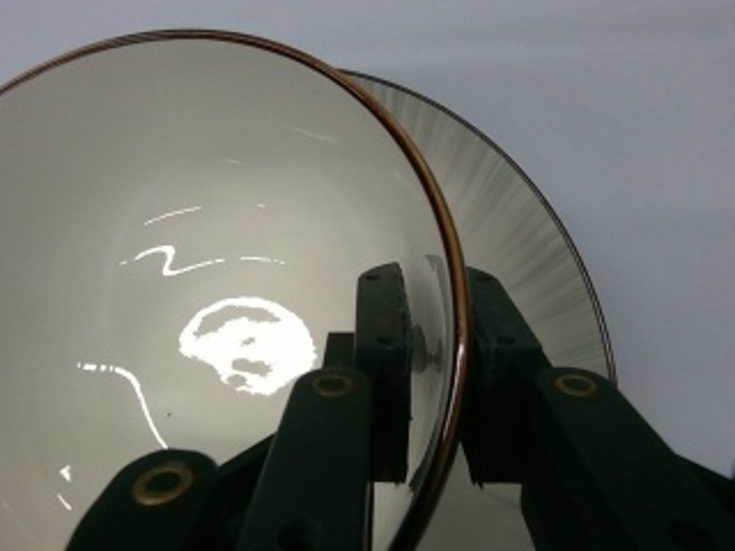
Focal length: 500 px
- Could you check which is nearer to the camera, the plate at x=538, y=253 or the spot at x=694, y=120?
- The plate at x=538, y=253.
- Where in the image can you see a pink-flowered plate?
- I'd need a view that shows the pink-flowered plate, and this one doesn't.
